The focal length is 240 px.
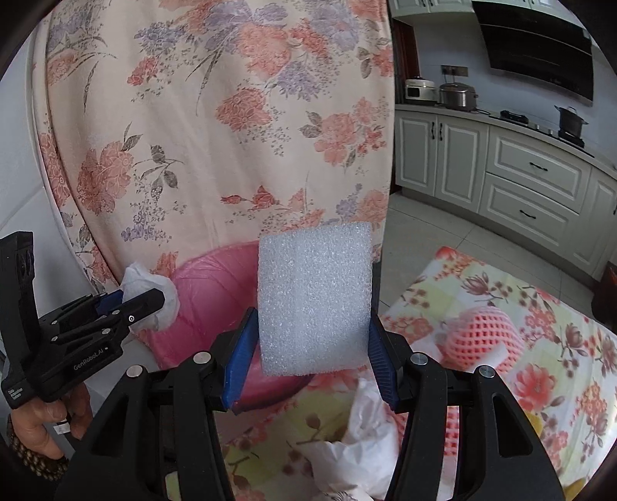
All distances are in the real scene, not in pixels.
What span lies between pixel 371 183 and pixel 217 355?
1.802 ft

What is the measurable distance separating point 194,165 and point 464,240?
5.123ft

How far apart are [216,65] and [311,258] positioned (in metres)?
0.34

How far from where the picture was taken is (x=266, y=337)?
98 millimetres

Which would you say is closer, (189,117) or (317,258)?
(317,258)

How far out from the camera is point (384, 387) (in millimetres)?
72

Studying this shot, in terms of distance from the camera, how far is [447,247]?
0.40 metres

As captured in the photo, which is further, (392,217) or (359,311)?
(392,217)

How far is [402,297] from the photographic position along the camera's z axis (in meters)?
0.33

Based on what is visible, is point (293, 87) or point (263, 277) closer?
point (263, 277)

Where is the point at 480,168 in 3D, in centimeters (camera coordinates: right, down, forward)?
(110.6, -56.2, 117.6)

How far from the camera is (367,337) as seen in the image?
0.338 ft

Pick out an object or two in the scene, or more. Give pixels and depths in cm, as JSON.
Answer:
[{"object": "upright foam block", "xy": [314, 297], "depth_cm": 10.0}, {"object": "tabletop", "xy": [501, 301], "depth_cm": 27.8}]

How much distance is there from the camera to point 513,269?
1.04 m

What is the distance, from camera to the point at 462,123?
112.1 cm

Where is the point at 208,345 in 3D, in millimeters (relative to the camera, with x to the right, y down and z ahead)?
(-183, 163, 380)

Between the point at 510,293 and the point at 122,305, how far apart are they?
0.49 metres

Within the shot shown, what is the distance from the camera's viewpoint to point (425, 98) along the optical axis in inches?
54.41
